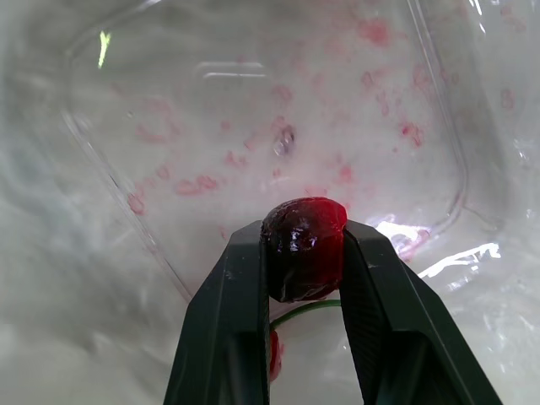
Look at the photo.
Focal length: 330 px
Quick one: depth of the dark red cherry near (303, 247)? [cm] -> 8.1
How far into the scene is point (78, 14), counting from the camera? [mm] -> 86
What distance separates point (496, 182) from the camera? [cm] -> 11.1
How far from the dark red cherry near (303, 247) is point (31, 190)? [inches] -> 3.2
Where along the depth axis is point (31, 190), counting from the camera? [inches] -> 3.8
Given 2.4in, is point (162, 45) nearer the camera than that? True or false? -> false
